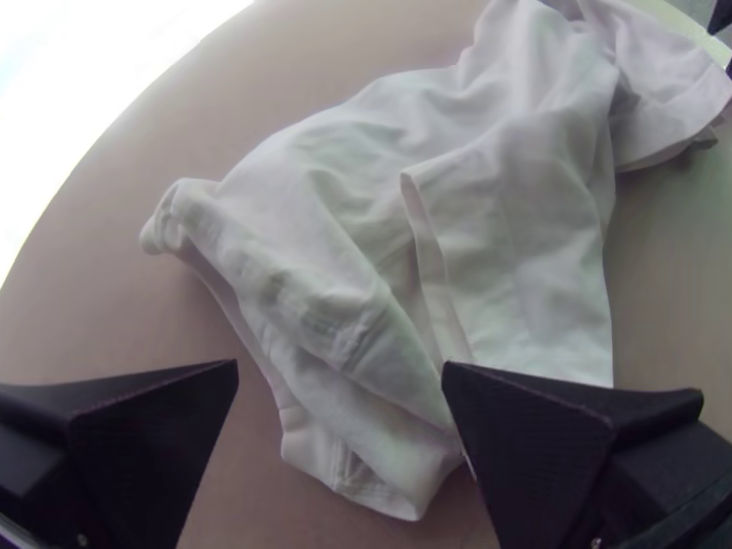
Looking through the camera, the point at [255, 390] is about 0.17 m away.
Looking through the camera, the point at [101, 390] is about 0.05 m away.
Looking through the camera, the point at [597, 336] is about 0.13 m away.
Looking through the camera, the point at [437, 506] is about 0.14 m away.
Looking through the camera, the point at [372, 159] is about 0.16 m away.
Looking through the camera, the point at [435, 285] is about 0.14 m away.
